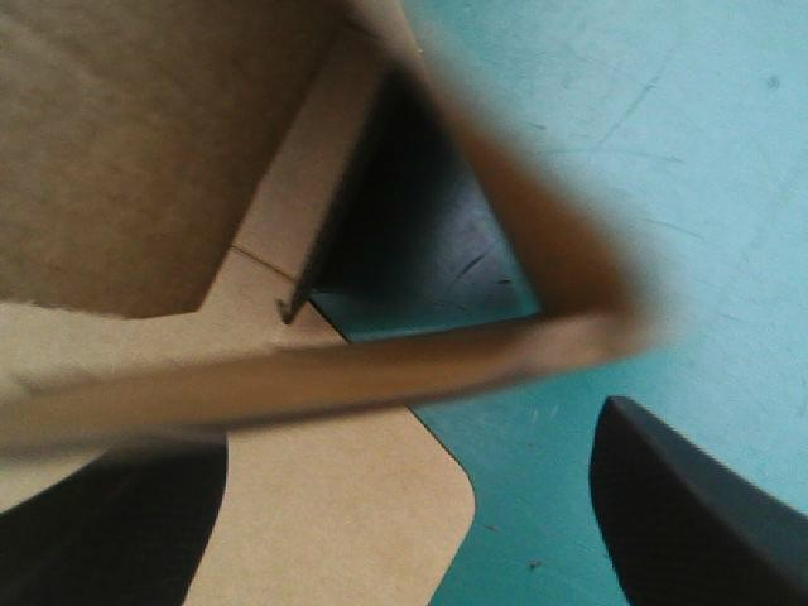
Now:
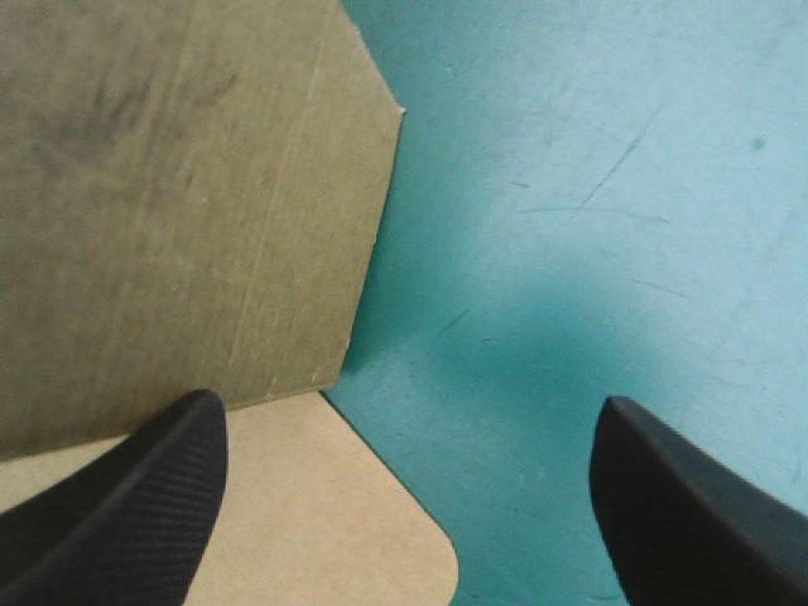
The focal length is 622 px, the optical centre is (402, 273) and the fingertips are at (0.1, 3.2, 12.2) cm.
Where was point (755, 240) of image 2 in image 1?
[768, 179]
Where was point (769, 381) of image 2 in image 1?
[779, 319]
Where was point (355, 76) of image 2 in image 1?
[385, 20]
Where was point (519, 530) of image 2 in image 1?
[532, 466]
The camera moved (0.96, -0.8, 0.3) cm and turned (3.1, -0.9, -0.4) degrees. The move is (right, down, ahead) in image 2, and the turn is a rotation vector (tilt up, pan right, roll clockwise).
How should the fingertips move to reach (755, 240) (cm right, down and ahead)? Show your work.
In image 1: (768, 179)
Lens distortion: small
Corrected for the turn = (768, 179) rotated by (-3.1, 0.9, 0.4) degrees = (779, 215)
Disparity in y = 215 - 240 = -25 px
Pixels from centre = 215 - 273 = -58 px
Depth = (focal length * move down - pixels from centre * move ahead) / disparity = (622 * (-0.8) - (-58) * 0.3) / (-25) = (-497.6 - (-17.4)) / (-25) = -480.2 / (-25) = 19.2 cm
Right of the camera = (x - centre x) * depth / focal length = (755 - 402) * 19.2 / 622 = 10.9 cm
Down from the camera = (y - centre y) * depth / focal length = (240 - 273) * 19.2 / 622 = -1.0 cm
From the fingertips = (right, down, depth) - fingertips = (10.9, -1.0, 19.2) - (0.1, 3.2, 12.2) = (10.8, -4.2, 7.0) cm
Between the fingers? no
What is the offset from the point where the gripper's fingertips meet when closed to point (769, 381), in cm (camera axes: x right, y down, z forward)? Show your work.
In image 1: (779, 319)
Lens distortion: small
Corrected for the turn = (779, 319) rotated by (-3.1, 0.9, 0.4) degrees = (794, 356)
Disparity in x = 794 - 769 = 25 px
Pixels from centre = 794 - 402 = 392 px
Depth = (focal length * move right - pixels from centre * move ahead) / disparity = (622 * 0.96 - 392 * 0.3) / 25 = (597.12 - 117.6) / 25 = 479.52 / 25 = 19.2 cm
Right of the camera = (x - centre x) * depth / focal length = (769 - 402) * 19.2 / 622 = 11.3 cm
Down from the camera = (y - centre y) * depth / focal length = (381 - 273) * 19.2 / 622 = 3.3 cm
From the fingertips = (right, down, depth) - fingertips = (11.3, 3.3, 19.2) - (0.1, 3.2, 12.2) = (11.2, 0.1, 7.0) cm
Between the fingers? no
